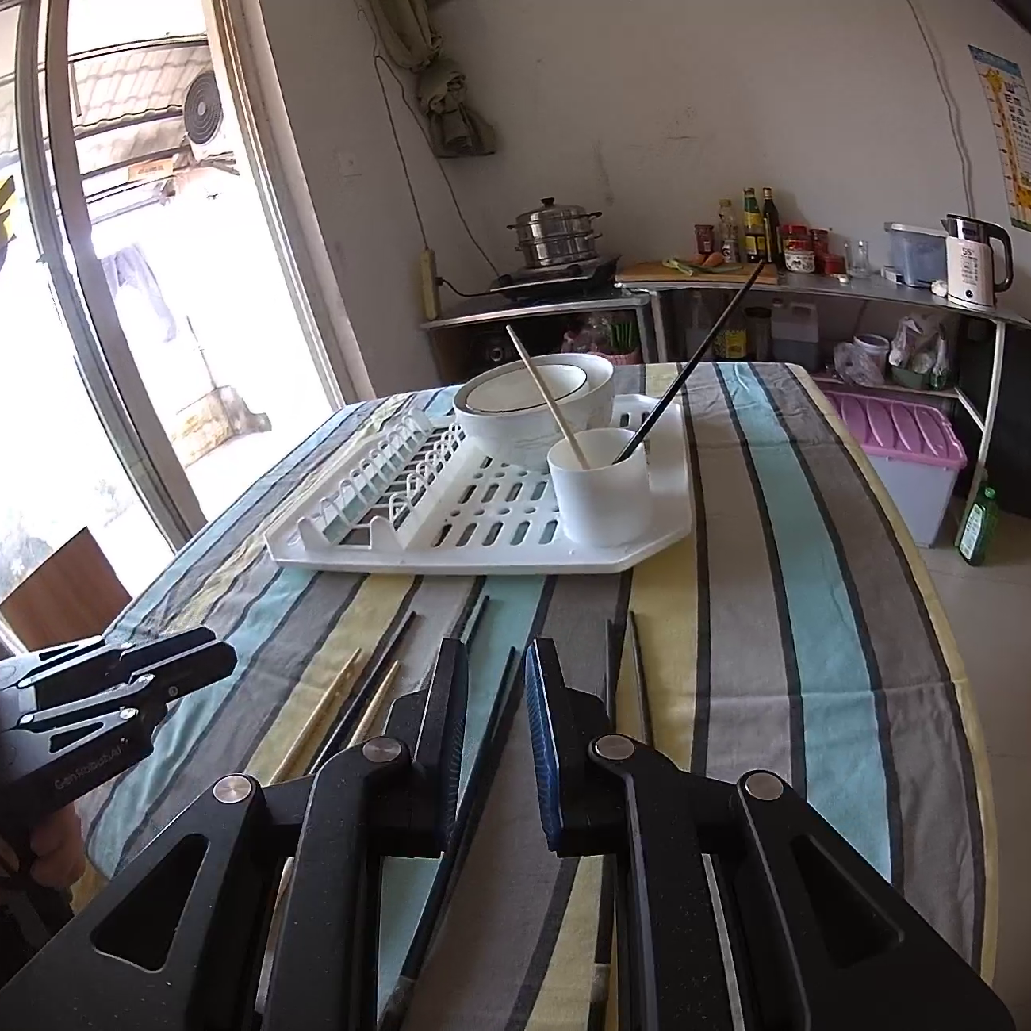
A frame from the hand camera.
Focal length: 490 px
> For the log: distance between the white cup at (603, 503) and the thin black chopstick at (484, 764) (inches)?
6.9in.
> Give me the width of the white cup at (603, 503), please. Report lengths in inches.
2.4in.
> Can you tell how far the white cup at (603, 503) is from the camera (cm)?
31.0cm.
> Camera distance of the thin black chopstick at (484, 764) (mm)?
230mm.
